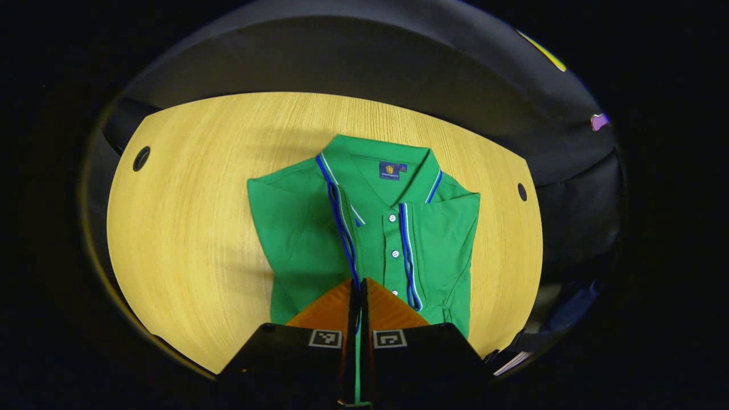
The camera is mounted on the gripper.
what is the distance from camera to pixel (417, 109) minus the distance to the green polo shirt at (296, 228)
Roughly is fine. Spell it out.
four inches

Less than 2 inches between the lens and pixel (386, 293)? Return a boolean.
false

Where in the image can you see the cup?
not in frame

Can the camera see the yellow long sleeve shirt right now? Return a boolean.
false

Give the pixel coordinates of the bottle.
not visible

